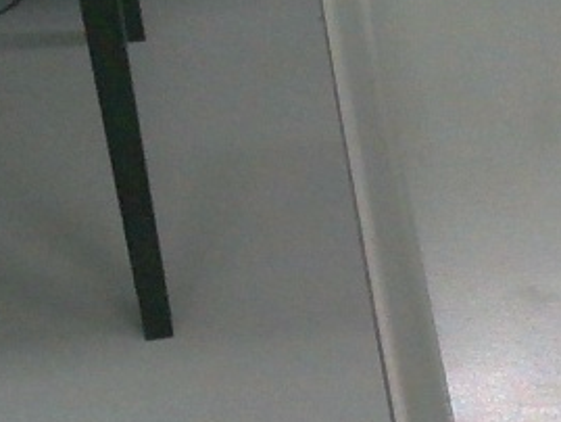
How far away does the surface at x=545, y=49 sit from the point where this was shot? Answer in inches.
5.5 inches
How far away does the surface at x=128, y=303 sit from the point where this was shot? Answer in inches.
43.4 inches
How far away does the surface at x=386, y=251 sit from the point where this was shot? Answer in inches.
4.5 inches
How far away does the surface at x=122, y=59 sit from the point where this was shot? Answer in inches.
34.7 inches
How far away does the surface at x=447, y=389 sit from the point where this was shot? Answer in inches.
4.2 inches
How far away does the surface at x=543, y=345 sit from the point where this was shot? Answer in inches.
4.3 inches
